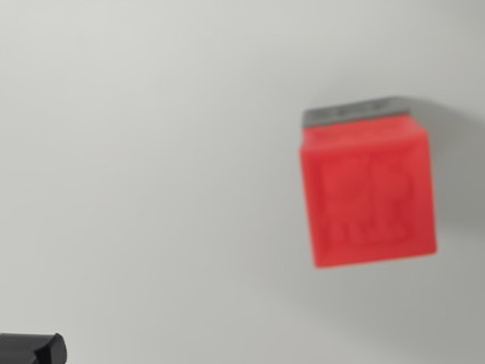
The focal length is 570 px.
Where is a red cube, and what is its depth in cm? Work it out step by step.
Location: (365, 162)
Endpoints: (305, 189), (430, 174)
Size in the image = sqrt((430 - 305)^2 + (189 - 174)^2) = 126 px
Actual size ≈ 5.5 cm
Depth = focal length * actual size / size in the image = 570 * 5.5 / 126 = 24.9 cm
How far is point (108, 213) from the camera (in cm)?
36.0
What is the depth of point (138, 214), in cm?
36.0
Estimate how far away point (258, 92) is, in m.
0.340
